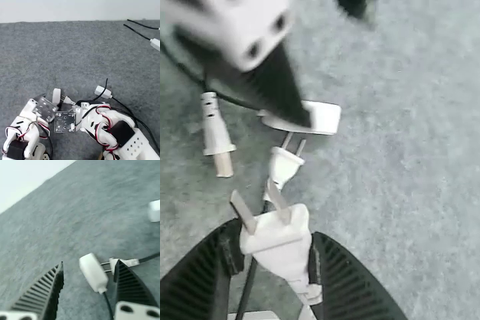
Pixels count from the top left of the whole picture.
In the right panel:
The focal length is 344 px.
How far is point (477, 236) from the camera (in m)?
0.380
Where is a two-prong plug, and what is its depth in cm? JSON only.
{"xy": [272, 236], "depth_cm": 11.8}
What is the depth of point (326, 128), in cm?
24.0
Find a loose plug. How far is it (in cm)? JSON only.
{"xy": [218, 137], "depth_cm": 21.2}
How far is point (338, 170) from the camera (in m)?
0.281
